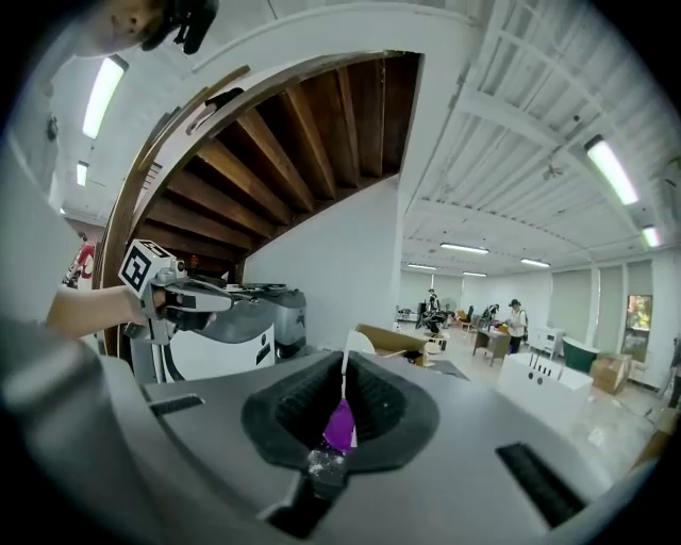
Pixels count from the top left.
**Which one is less deep in the scene, the point at 376,179 or the point at 276,332? Use a full sentence.**
Looking at the point at 376,179 and the point at 276,332, what sits nearer the lens is the point at 276,332.

**Of the two, the point at 318,133 and the point at 429,166, which one is farther back? Use a full sentence.**
From the camera's viewpoint, the farther of the point at 318,133 and the point at 429,166 is the point at 429,166.

**Looking at this photo, what's the depth of the point at 360,252? Use a full sentence.**
From the viewpoint of this photo, the point at 360,252 is 1.64 metres away.

**How far off is the point at 286,182 from whoever took this picture? Use a full sentence.**
Relative to the camera, the point at 286,182 sits at a depth of 1.11 metres.

**From where this photo was taken, how far away is the point at 342,228? Use a full sentence.**
The point at 342,228 lies at roughly 1.65 metres from the camera.

